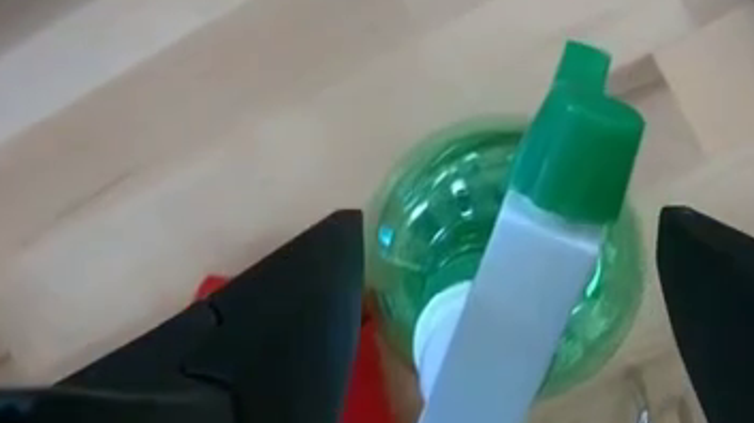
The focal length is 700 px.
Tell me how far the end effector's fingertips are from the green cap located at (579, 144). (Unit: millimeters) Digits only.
29

